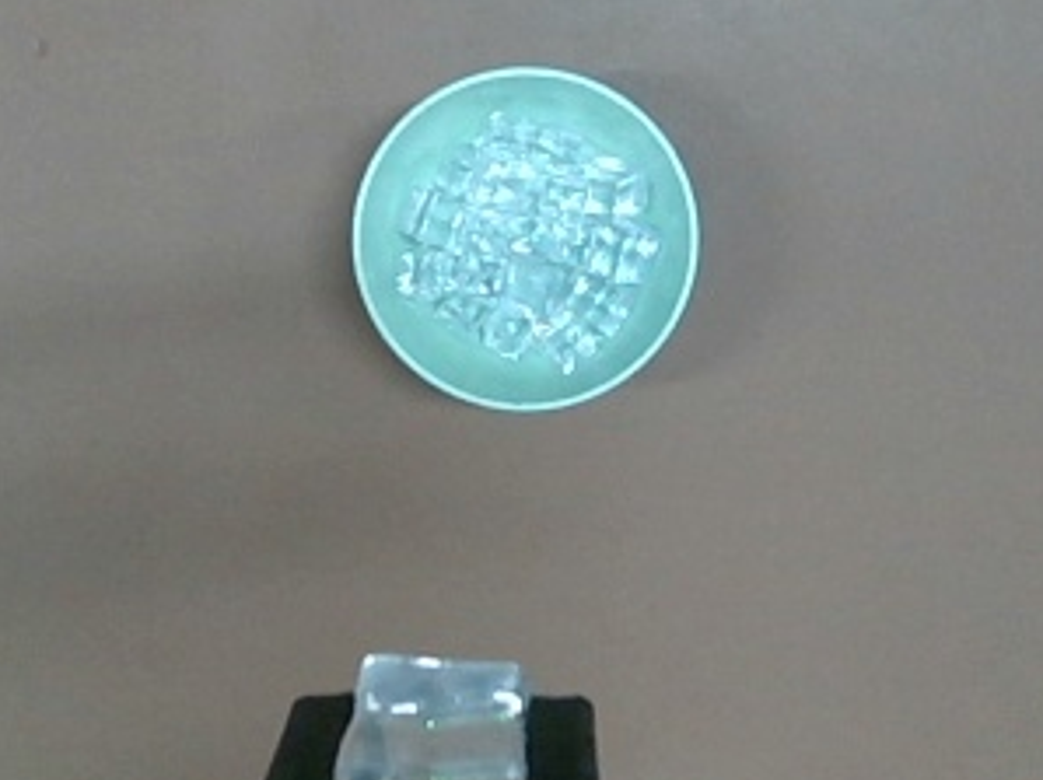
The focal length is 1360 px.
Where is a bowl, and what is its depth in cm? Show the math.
Location: (565, 106)
Opposite edges: (355, 239), (698, 239)
Size in pixels = 698 - 355 = 343 px
Real size ≈ 13.5 cm
Distance = focal length * real size / size in pixels = 1360 * 13.5 / 343 = 53.5 cm
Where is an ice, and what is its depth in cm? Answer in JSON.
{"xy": [432, 771], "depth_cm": 13.7}
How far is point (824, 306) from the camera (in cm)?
58.3
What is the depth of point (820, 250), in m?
0.580
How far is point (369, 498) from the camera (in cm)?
59.5
